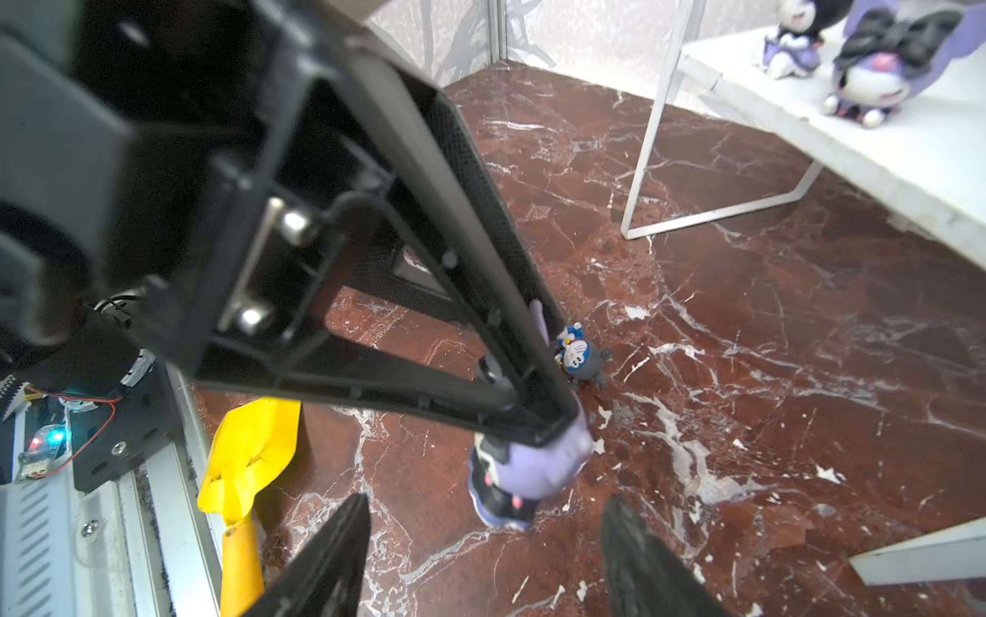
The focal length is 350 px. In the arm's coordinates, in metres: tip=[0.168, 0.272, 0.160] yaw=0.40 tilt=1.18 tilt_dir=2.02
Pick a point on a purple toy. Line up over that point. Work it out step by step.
Purple toy: at (533, 469)
Spot straight below the gripper: (508, 575)
Gap right in the picture ~ 0.016 m
Gap up in the picture ~ 0.007 m
Picture right, in the arm's axes = (cos(yaw), sin(yaw)) = (cos(0.40), sin(0.40)) = (0.921, 0.389)
Picture up, in the arm's axes = (-sin(yaw), cos(yaw)) = (-0.389, 0.921)
Move = gap right * picture right + gap up * picture up = 0.016 * (0.921, 0.389) + 0.007 * (-0.389, 0.921) = (0.012, 0.013) m
Goal = tip + move = (0.168, 0.272) + (0.012, 0.013) = (0.180, 0.285) m
Length of the move = sqrt(0.012**2 + 0.013**2) = 0.018 m
Lined up before moving (within 0.02 m)? 0.018 < 0.02, so yes
